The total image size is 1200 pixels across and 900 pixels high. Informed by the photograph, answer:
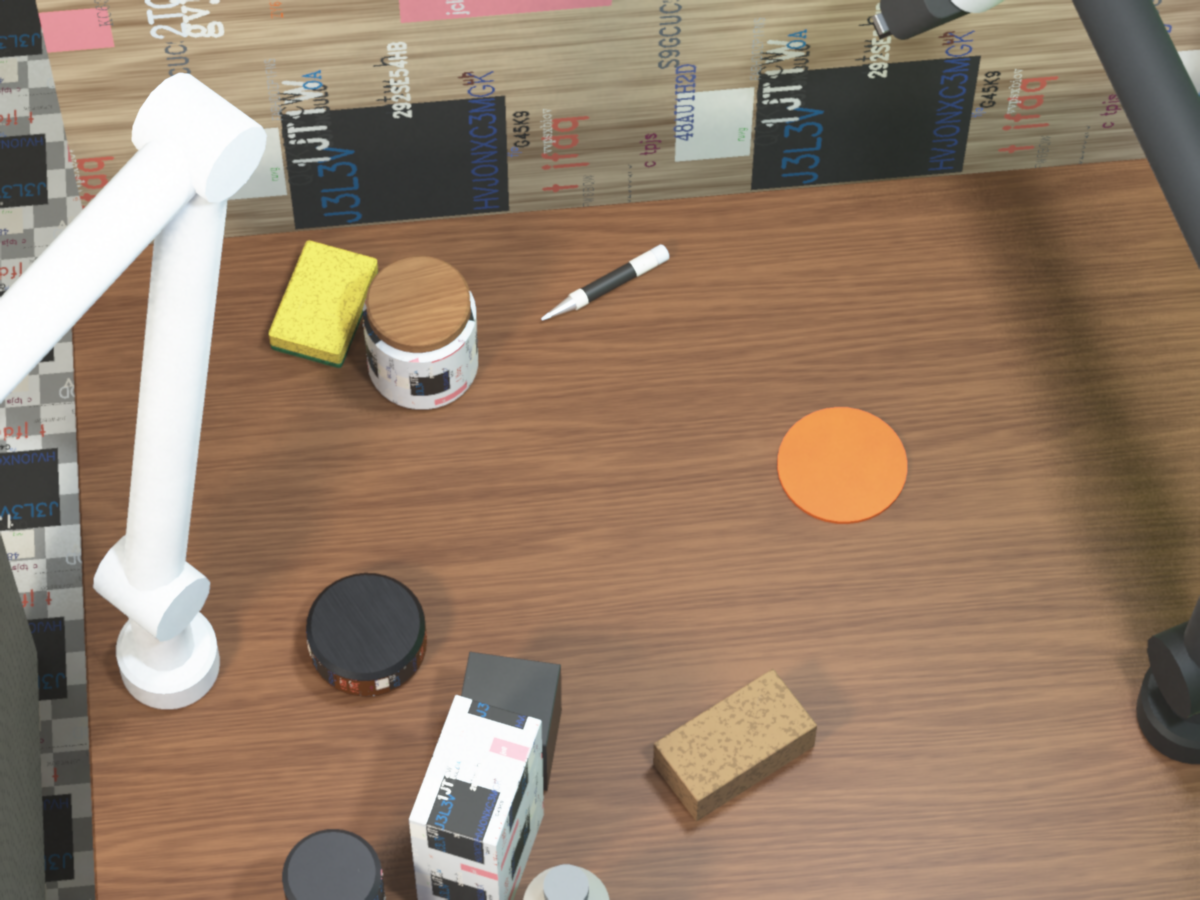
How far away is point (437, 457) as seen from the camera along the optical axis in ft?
9.057

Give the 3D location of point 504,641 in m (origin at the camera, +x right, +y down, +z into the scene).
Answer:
(-0.069, 0.137, 2.690)

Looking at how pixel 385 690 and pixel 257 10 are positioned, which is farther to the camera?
pixel 257 10

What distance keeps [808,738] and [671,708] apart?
10.4 cm

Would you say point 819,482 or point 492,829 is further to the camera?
point 819,482

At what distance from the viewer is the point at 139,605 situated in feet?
8.331

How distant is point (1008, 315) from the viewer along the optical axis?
2.820 meters

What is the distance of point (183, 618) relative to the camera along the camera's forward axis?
101.00 inches

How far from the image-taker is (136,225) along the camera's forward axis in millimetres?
2188

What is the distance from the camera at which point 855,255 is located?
284.4cm

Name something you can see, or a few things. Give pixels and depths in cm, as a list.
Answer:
- box [734, 744]: 261.1 cm
- jar [420, 332]: 270.0 cm

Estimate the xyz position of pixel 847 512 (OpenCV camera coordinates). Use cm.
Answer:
(18.1, 4.6, 273.5)

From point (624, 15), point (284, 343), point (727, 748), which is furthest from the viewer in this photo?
point (624, 15)

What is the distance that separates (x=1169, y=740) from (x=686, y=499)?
0.394 m

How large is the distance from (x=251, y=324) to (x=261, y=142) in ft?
1.968

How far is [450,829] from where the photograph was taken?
96.32 inches

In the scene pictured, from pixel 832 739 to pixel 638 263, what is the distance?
0.409m

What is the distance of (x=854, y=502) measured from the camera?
8.987 ft
